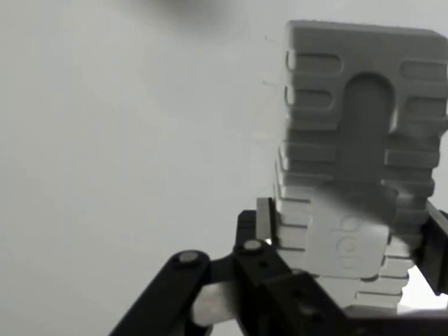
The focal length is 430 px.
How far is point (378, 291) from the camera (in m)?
0.162
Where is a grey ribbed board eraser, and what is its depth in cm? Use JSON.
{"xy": [366, 81], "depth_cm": 13.6}
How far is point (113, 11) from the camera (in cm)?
38.8
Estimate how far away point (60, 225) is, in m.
0.458
